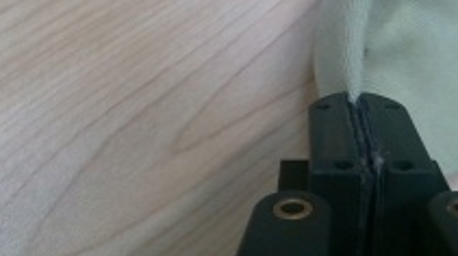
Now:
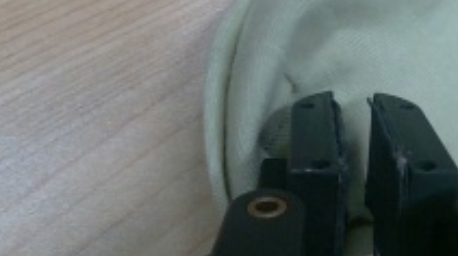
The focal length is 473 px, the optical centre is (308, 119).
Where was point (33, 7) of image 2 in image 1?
out of view
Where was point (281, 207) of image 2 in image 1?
on the gripper
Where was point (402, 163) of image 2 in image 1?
on the gripper
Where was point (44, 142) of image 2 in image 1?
out of view
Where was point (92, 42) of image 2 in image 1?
out of view
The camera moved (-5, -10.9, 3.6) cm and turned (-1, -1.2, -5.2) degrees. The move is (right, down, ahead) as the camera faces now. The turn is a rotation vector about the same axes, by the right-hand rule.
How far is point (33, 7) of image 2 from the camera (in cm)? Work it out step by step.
Same point in image 1: out of view, so can't triangulate
Estimated depth: about 11.3 cm
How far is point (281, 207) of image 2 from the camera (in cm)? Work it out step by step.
Same point in image 1: it moves with the camera, so can't triangulate
Estimated depth: about 6.8 cm
